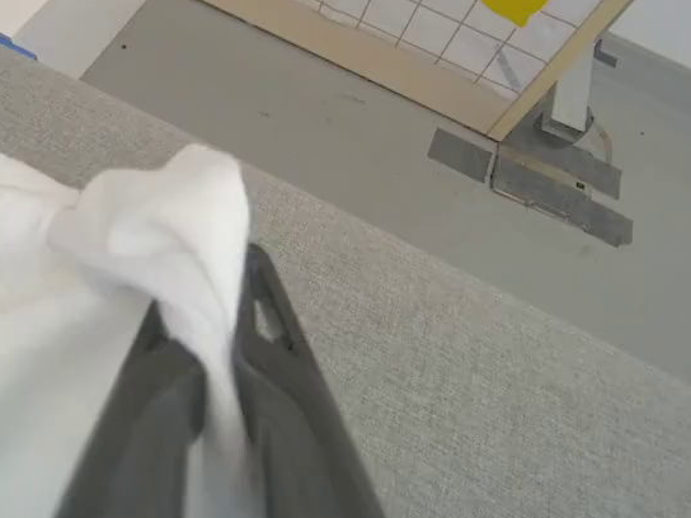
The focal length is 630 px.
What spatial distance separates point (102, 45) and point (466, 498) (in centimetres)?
66.0

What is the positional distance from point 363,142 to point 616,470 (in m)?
0.564

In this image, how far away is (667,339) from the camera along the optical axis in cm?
78.6

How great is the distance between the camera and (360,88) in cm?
79.9

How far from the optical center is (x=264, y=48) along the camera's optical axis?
2.558ft

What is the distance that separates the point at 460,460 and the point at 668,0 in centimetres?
76.5

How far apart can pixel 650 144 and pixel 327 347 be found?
824 millimetres

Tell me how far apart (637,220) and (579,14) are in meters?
0.300

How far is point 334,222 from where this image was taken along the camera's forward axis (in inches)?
10.10

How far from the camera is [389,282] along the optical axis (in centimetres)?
25.1

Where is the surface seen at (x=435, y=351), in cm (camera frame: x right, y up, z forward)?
(3.0, -3.2, 24.1)

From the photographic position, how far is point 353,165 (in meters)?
0.747

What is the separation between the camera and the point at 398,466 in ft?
0.695

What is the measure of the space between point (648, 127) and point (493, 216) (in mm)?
305

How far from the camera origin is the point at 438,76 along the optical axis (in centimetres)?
76.0

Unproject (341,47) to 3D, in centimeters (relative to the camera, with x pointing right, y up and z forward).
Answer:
(-0.5, 25.8, 76.6)

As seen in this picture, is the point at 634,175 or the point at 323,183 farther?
the point at 634,175

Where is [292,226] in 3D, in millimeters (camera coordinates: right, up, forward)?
(-21, 12, 248)

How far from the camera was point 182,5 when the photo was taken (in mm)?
773
